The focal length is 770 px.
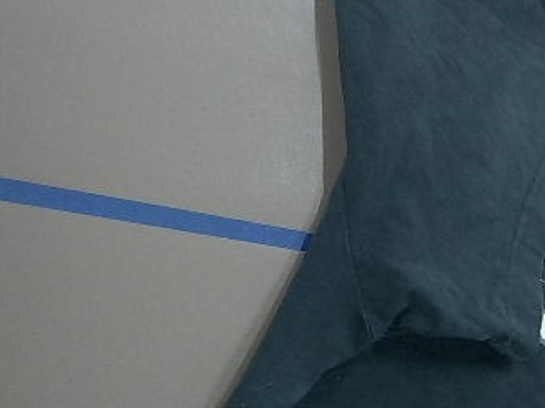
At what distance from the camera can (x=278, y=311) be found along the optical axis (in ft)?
1.159

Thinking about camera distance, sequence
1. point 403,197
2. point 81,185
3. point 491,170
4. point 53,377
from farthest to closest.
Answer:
point 491,170, point 403,197, point 81,185, point 53,377

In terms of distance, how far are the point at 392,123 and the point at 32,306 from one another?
0.203m

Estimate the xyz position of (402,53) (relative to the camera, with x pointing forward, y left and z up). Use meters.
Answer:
(0.423, -0.072, 0.083)

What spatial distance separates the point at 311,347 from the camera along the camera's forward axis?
35.0cm

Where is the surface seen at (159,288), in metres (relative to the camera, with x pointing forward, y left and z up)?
(0.338, 0.049, -0.037)

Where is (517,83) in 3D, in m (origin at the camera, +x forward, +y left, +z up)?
(0.457, -0.147, 0.072)

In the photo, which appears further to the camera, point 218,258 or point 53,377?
point 218,258

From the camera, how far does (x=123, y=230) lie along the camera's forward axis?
0.339 m

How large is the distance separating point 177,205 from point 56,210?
0.053m

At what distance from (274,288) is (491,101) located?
18.0 centimetres

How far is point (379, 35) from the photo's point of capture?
418mm

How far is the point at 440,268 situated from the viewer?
38.6 cm

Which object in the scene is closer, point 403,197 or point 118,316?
point 118,316

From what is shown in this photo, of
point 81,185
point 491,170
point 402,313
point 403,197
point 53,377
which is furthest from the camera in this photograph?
point 491,170

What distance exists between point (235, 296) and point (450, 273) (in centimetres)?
11.4

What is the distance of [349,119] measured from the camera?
39.8cm

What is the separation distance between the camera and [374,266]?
0.373m

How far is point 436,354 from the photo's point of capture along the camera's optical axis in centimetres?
38.0

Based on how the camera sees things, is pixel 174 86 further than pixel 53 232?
Yes

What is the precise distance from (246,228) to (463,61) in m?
0.175

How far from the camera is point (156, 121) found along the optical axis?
36.0cm

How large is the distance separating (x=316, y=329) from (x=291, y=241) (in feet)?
0.147
